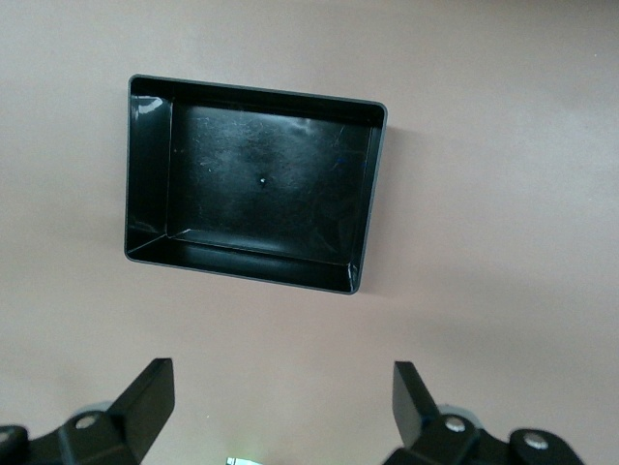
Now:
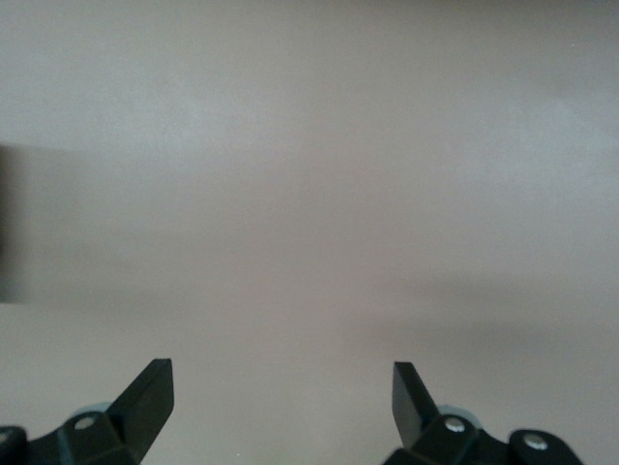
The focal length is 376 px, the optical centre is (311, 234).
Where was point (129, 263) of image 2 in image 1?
[123, 226]
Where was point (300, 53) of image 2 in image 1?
[310, 34]
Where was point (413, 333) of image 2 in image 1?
[391, 328]
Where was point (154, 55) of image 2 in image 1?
[164, 21]
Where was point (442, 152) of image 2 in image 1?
[442, 152]
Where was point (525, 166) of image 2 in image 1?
[526, 175]
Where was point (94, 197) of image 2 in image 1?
[95, 157]
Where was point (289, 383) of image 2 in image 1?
[265, 359]
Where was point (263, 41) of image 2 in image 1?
[274, 17]
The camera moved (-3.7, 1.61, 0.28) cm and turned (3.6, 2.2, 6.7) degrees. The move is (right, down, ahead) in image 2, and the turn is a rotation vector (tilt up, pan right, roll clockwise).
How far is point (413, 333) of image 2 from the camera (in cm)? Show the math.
In image 1: (391, 328)
Lens distortion: small
With the camera's turn undone = (391, 328) rotated by (-3.6, -2.2, -6.7) degrees = (389, 343)
Disparity in x = 389 − 413 = -24 px
Pixels from centre = 389 − 311 = 78 px
Depth = (focal length × move right − pixels from centre × move ahead) / disparity = (376 × (-3.7) − 78 × 0.28) / (-24) = (-1391.2 − 21.84) / (-24) = -1413.04 / (-24) = 58.9 cm
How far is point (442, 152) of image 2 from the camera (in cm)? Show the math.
In image 1: (442, 152)
Lens distortion: small
With the camera's turn undone = (442, 152) rotated by (-3.6, -2.2, -6.7) degrees = (416, 164)
Disparity in x = 416 − 442 = -26 px
Pixels from centre = 416 − 311 = 105 px
Depth = (focal length × move right − pixels from centre × move ahead) / disparity = (376 × (-3.7) − 105 × 0.28) / (-26) = (-1391.2 − 29.4) / (-26) = -1420.6 / (-26) = 54.6 cm
